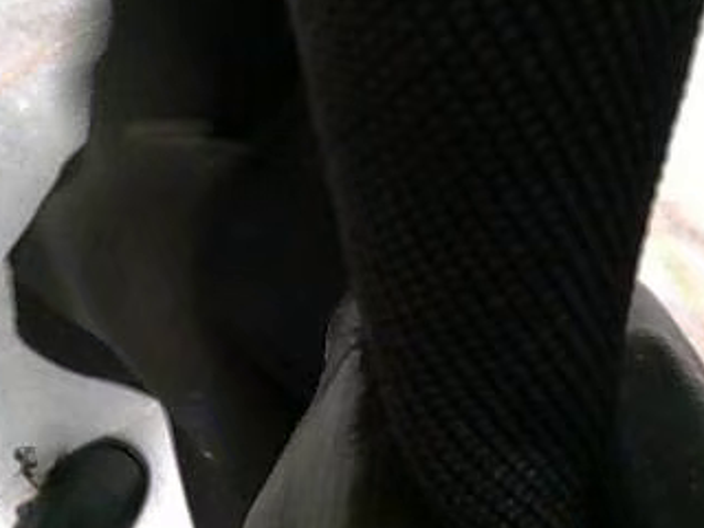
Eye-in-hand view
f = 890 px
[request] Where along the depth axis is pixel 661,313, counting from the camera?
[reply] 7.7 centimeters from the camera.
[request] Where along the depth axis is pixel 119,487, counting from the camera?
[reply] 62.7 centimeters from the camera.
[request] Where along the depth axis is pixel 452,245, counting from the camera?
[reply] 5.3 centimeters from the camera.
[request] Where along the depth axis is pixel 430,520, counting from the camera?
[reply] 5.6 centimeters from the camera.
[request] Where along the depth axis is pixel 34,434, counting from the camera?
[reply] 63.9 centimeters from the camera.
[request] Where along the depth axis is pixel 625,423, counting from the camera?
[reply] 6.1 centimeters from the camera.
